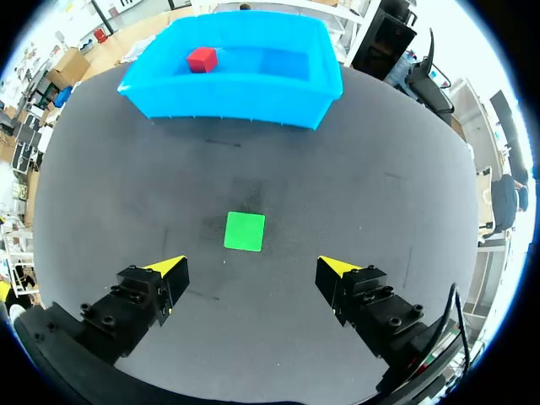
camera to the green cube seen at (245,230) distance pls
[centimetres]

13.4 cm

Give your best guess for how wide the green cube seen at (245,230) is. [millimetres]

29 mm

